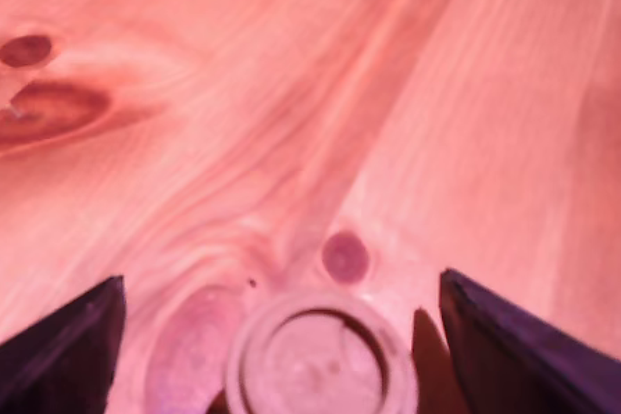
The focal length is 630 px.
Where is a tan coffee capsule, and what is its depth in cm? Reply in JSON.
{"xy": [320, 370], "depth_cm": 9.8}
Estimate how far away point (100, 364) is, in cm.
11.7
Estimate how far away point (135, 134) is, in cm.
16.6
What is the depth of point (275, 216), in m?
0.152
